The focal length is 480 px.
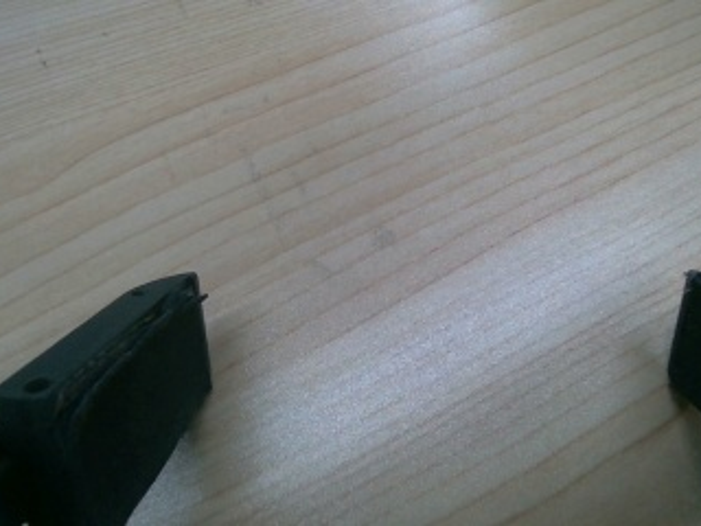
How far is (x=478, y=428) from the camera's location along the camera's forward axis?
9.0 cm

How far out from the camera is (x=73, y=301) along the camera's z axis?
0.110 m

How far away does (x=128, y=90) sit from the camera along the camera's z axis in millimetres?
137

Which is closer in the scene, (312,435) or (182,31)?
(312,435)

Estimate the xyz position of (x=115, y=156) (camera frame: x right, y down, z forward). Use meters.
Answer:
(-0.060, -0.027, 0.127)

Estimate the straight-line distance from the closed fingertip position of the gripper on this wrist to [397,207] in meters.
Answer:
0.022

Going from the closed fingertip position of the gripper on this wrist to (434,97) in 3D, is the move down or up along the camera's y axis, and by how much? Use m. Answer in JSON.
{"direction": "up", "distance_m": 0.053}

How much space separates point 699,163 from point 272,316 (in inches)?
4.37

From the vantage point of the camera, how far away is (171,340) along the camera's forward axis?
0.075m

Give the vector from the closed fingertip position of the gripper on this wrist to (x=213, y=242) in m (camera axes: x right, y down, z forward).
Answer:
(-0.050, -0.012, 0.001)

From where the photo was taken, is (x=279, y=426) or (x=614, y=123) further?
(x=614, y=123)

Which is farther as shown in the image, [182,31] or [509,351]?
[182,31]

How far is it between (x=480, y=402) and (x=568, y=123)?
0.077 meters

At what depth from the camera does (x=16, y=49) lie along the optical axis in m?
0.148

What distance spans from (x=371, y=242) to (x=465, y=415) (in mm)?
43

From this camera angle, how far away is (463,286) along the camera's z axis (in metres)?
0.103

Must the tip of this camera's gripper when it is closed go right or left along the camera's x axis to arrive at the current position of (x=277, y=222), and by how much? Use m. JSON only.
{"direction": "left", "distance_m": 0.036}

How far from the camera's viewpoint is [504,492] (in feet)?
0.278

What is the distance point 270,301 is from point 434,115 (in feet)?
0.214

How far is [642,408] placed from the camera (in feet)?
0.291

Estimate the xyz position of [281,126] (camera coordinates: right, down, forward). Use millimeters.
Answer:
(-18, -36, 128)

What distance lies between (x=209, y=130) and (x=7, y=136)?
5.4cm

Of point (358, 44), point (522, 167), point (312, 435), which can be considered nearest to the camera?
point (312, 435)

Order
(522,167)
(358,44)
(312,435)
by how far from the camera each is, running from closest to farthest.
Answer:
(312,435)
(522,167)
(358,44)

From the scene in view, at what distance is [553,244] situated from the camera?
10.6cm

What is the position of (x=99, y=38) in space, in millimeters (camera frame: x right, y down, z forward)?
(-75, -67, 148)

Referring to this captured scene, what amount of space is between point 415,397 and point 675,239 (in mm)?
71
